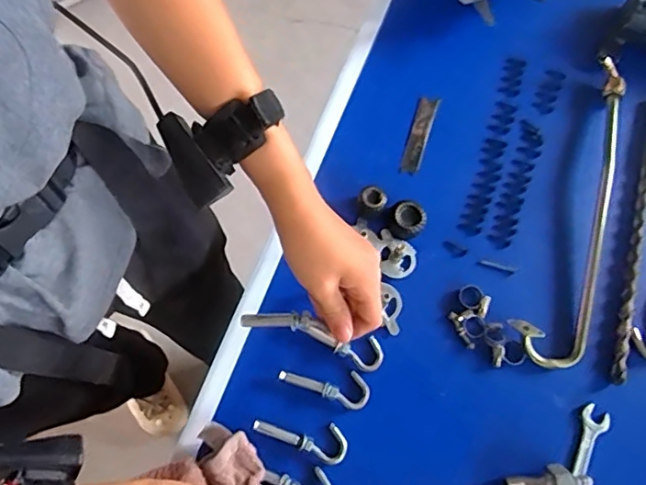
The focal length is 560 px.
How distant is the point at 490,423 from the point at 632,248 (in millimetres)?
252

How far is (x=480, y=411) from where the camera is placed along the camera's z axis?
53.8cm

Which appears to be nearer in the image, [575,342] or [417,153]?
[575,342]

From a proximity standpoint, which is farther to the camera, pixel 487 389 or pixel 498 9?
pixel 498 9

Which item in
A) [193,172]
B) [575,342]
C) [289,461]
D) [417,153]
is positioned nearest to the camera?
[193,172]

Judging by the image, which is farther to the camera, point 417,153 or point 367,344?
point 417,153

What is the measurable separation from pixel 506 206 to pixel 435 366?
7.62 inches

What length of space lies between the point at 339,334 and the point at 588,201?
369mm

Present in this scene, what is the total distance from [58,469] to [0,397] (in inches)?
2.80

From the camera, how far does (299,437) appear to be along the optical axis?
51.5cm

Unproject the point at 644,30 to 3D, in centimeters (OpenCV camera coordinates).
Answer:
(37.8, -24.9, 67.1)

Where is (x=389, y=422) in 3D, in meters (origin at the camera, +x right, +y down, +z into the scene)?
(0.063, 0.171, 0.534)

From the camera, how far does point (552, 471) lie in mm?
506

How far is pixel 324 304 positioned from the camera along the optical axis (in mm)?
413

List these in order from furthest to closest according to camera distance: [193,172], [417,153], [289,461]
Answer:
[417,153] → [289,461] → [193,172]

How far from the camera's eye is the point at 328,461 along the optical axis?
512mm

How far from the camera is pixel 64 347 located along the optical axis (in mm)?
441

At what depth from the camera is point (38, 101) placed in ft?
0.822

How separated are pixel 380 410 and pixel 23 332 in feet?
1.053

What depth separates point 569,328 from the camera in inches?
22.19

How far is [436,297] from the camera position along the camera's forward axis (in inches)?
22.73

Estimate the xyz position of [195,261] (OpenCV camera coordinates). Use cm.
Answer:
(-13.4, 2.0, 58.5)

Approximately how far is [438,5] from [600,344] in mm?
425
